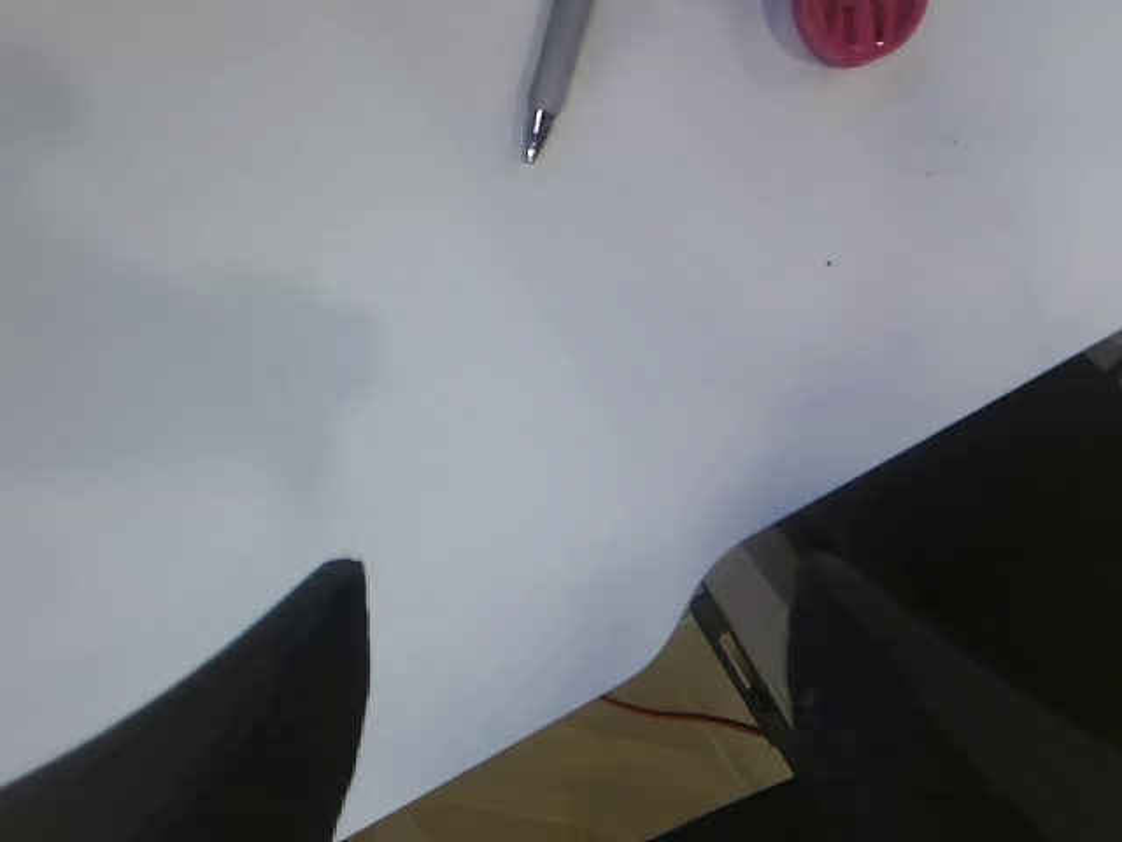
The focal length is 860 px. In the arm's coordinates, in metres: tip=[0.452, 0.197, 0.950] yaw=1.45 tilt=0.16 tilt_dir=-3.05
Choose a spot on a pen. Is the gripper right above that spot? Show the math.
Pen: pixel (563, 48)
Spot straight below the gripper: (587, 375)
Gap right in the picture ~ -0.009 m
Gap up in the picture ~ 0.103 m
Picture right, in the arm's axes = (cos(yaw), sin(yaw)) = (cos(1.45), sin(1.45)) = (0.121, 0.993)
Picture up, in the arm's axes = (-sin(yaw), cos(yaw)) = (-0.993, 0.121)
Move = gap right * picture right + gap up * picture up = -0.009 * (0.121, 0.993) + 0.103 * (-0.993, 0.121) = (-0.103, 0.004) m
New position = tip + move = (0.452, 0.197) + (-0.103, 0.004) = (0.349, 0.201) m
Distance to move = sqrt((-0.103)**2 + 0.004**2) = 0.103 m
Lined up (within 0.02 m)? 0.103 >= 0.02, so no
